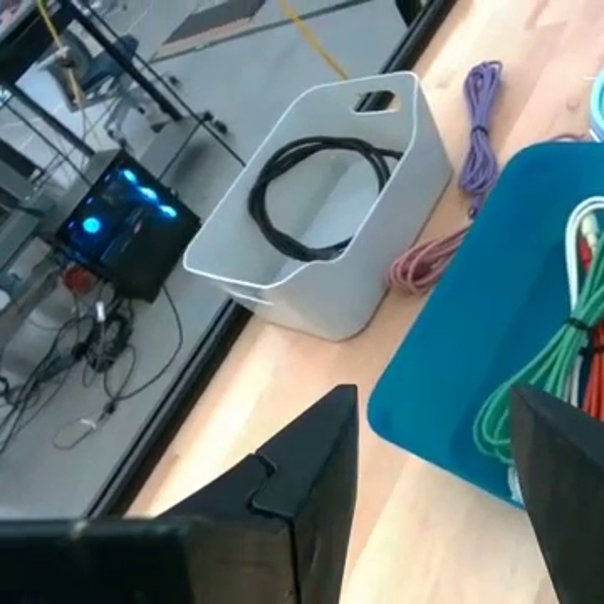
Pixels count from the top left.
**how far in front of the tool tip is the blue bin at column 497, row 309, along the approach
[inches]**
Roughly 7.9 in.

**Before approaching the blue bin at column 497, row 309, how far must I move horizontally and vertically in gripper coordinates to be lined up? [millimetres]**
57 mm right, 53 mm down.

